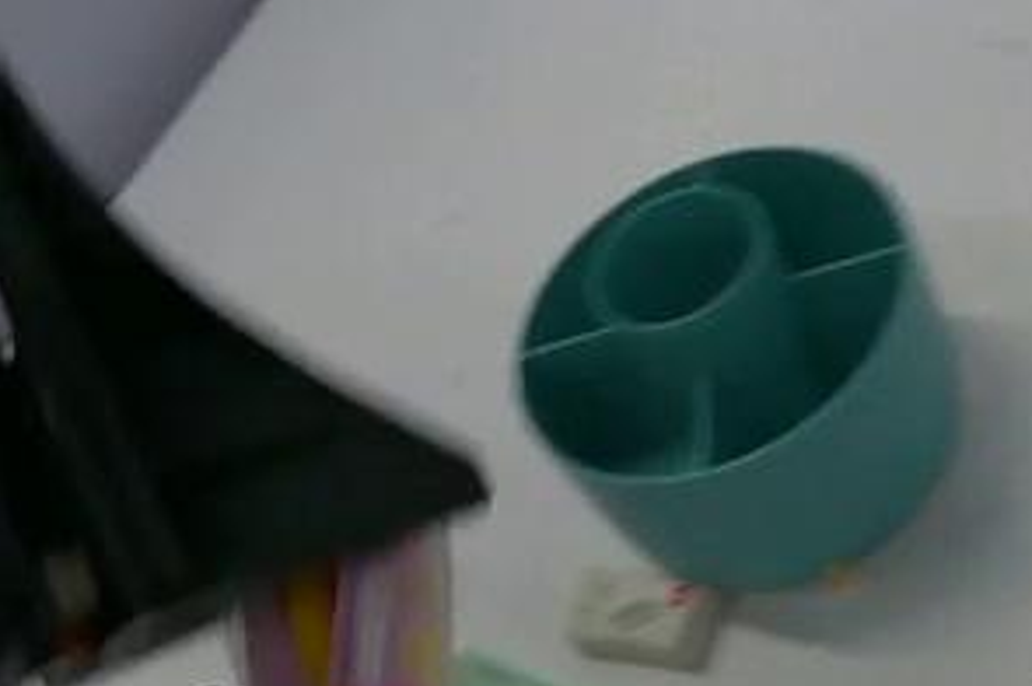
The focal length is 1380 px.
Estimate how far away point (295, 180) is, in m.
0.807
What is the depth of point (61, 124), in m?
0.903
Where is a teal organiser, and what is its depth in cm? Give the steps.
Pixel: (739, 365)
Opposite edges: (633, 195), (870, 550)
Size in the image = √((870 − 633)² + (550 − 195)²) = 427 px
True size ≈ 15.0 cm
Depth = focal length × true size ÷ size in the image = 1380 × 15.0 ÷ 427 = 48.5 cm
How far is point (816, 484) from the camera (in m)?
0.457
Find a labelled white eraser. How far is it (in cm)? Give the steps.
Pixel: (638, 617)
Opposite edges: (640, 664), (653, 574)
Size in the image = √((653 − 640)² + (664 − 574)²) = 91 px
True size ≈ 3.4 cm
Depth = focal length × true size ÷ size in the image = 1380 × 3.4 ÷ 91 = 51.6 cm
